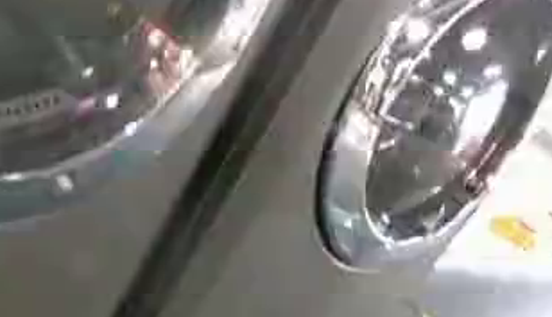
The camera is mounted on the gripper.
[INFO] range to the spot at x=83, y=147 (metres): 0.57
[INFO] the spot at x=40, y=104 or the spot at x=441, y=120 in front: spot at x=40, y=104
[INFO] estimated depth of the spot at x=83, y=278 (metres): 0.74
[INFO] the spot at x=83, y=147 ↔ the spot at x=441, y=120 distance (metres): 0.68
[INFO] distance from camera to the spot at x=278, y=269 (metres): 0.94
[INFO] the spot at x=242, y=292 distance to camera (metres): 0.93
